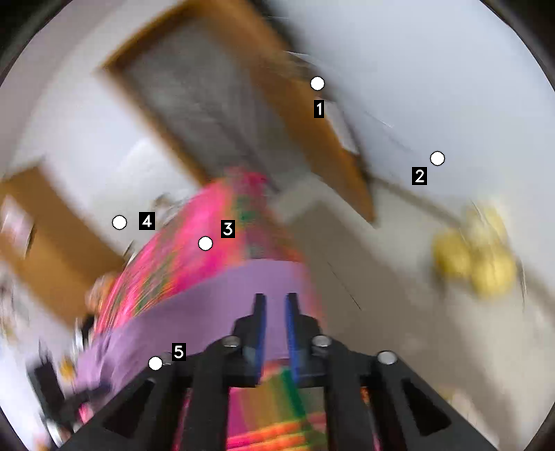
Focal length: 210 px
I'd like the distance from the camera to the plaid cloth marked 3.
About 0.398 m from the camera.
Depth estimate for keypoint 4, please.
I'd say 1.453 m.
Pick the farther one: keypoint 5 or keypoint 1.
Keypoint 1 is further away.
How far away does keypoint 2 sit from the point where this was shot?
I'd say 0.610 m.
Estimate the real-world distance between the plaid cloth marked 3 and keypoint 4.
~1.589 m
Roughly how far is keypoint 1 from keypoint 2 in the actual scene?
About 0.810 m, straight-line.
